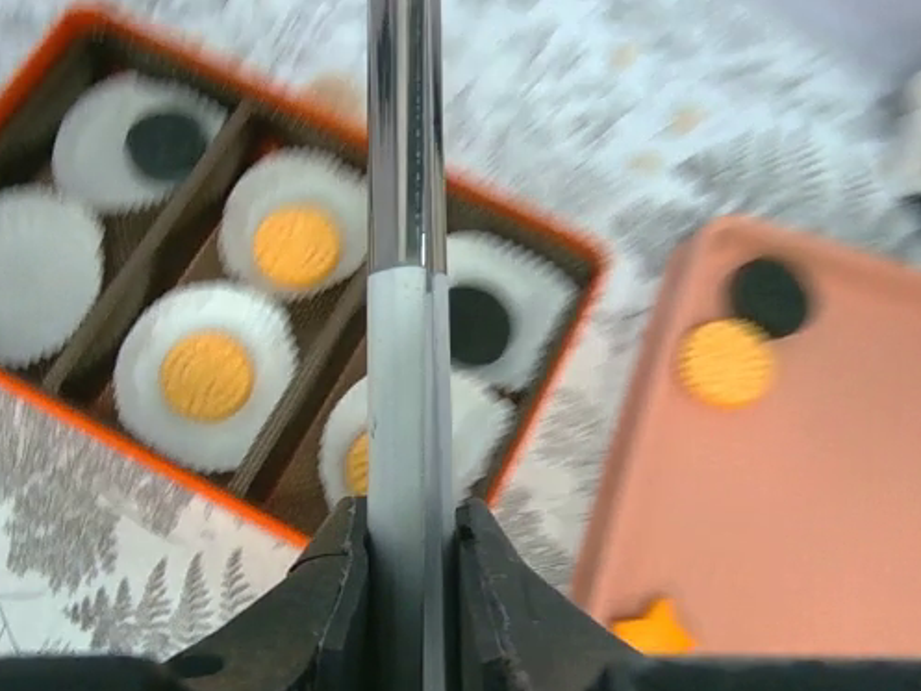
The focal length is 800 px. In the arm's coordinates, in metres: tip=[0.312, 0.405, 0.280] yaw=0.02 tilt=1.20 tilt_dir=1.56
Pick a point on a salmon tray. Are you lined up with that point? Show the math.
Salmon tray: pixel (851, 502)
Where the gripper would land if lowered vertically: (416, 516)
Gap right in the image ≈ 0.236 m
Gap up in the image ≈ 0.057 m
Image right, in the arm's axes = (cos(yaw), sin(yaw)) = (cos(0.02), sin(0.02)) = (1.000, 0.020)
Image up, in the arm's axes = (-sin(yaw), cos(yaw)) = (-0.020, 1.000)
Move = gap right × image right + gap up × image up = 0.236 × (1.000, 0.020) + 0.057 × (-0.020, 1.000) = (0.235, 0.062) m
Target = tip + move = (0.312, 0.405) + (0.235, 0.062) = (0.547, 0.467) m
Distance to move = √(0.235² + 0.062²) = 0.243 m
Lined up (within 0.02 m)? 0.243 ≥ 0.02, so no
